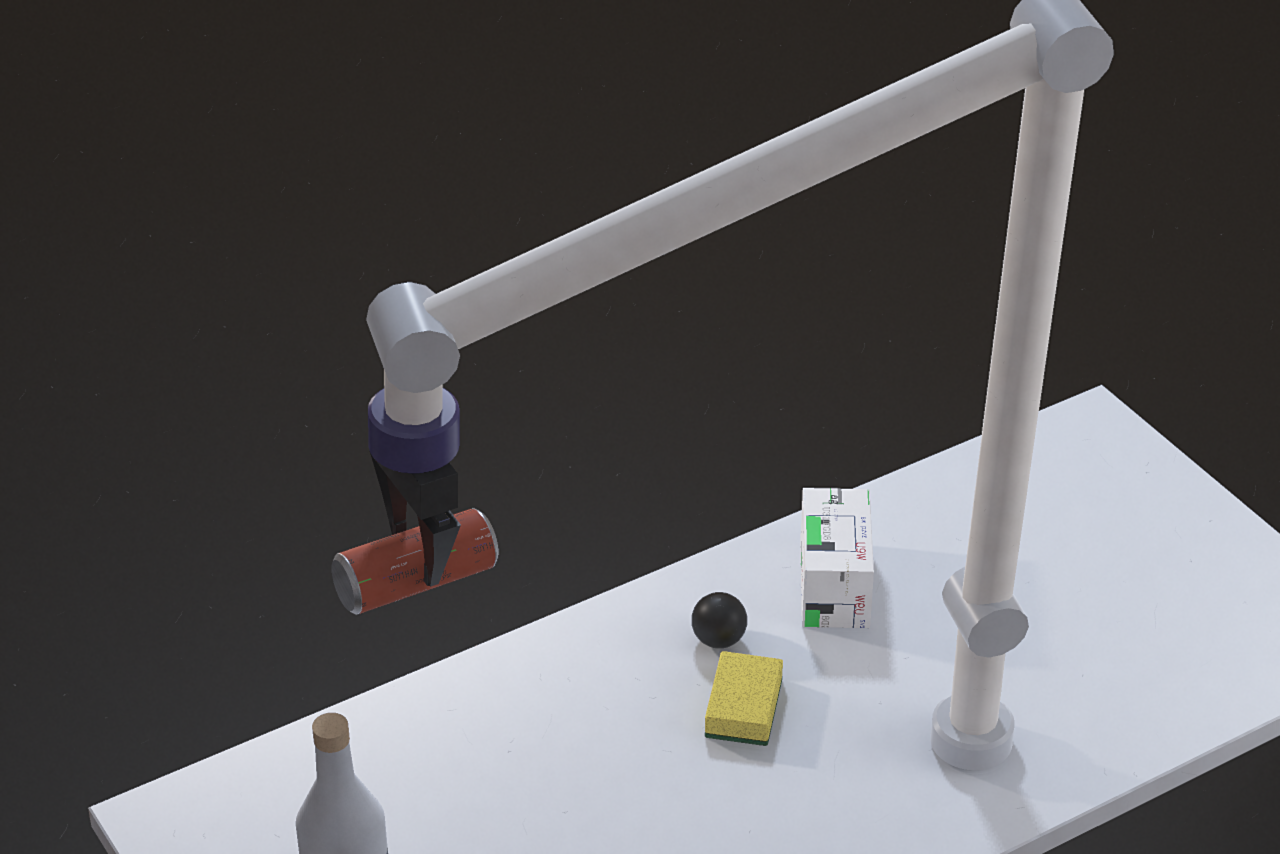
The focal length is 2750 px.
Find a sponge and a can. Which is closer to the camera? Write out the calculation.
Sponge: at (743, 698), depth ≈ 268.1 cm
Can: at (404, 564), depth ≈ 228.5 cm
Comparison: 228.5 < 268.1
Answer: can
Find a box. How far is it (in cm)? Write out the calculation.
Location: (836, 558)
Endpoints: (837, 489), (837, 627)
Size in pixels = 627 - 489 = 138 px
Real size ≈ 14.6 cm
Distance from the camera = focal length · real size / size in pixels = 2750 · 14.6 / 138 = 290.9 cm
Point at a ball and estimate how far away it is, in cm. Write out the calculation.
Location: (719, 620)
Endpoints: (719, 592), (719, 648)
Size in pixels = 648 - 592 = 56 px
Real size ≈ 5.6 cm
Distance from the camera = focal length · real size / size in pixels = 2750 · 5.6 / 56 = 275.0 cm
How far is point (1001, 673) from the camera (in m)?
2.596
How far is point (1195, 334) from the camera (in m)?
4.386
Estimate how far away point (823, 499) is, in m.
2.833
